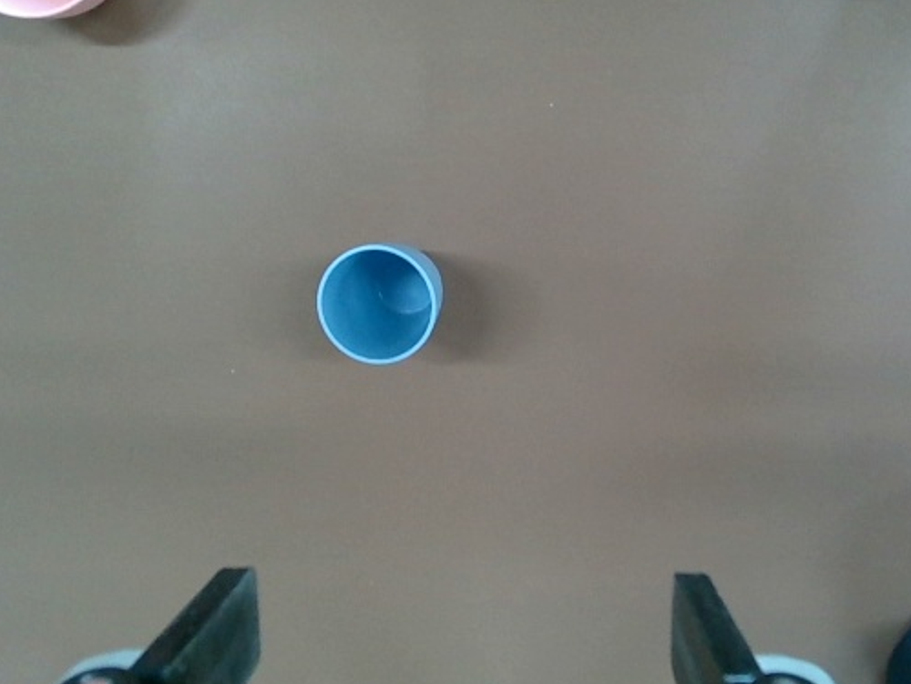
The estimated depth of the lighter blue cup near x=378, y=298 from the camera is 55.4 cm.
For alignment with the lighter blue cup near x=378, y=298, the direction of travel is left.
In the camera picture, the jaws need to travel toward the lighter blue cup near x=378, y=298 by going up.
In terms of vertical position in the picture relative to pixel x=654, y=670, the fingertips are further up.
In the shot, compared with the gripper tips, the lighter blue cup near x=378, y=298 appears higher.
